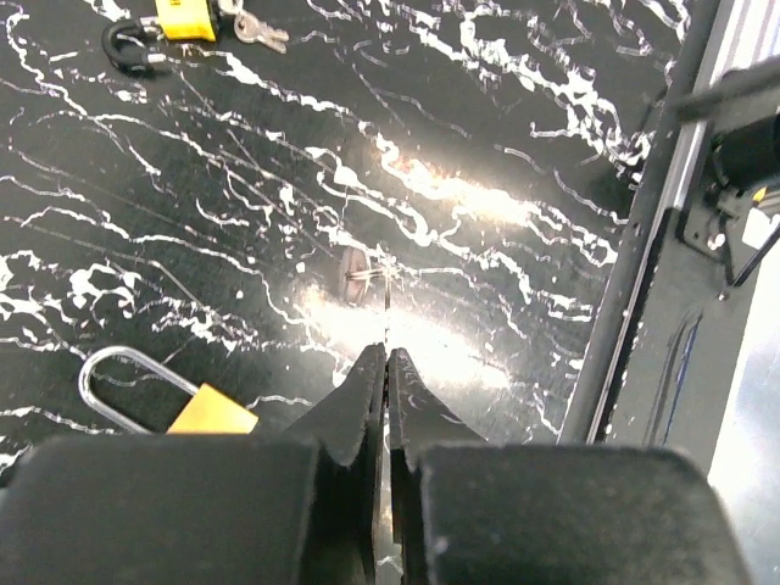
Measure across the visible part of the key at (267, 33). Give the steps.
Physical size ≈ 4.0 cm
Edge pixels: (235, 24), (287, 39)
Size in the image = √((287 − 235)² + (39 − 24)²) = 54 px
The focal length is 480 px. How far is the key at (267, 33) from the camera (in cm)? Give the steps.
Depth = focal length × physical size / size in the image = 480 × 4.0 / 54 = 35.6 cm
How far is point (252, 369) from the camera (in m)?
0.345
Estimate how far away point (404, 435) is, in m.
0.080
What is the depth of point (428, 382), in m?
0.380
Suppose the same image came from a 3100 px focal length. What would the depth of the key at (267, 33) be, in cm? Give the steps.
Depth = focal length × physical size / size in the image = 3100 × 4.0 / 54 = 229.6 cm
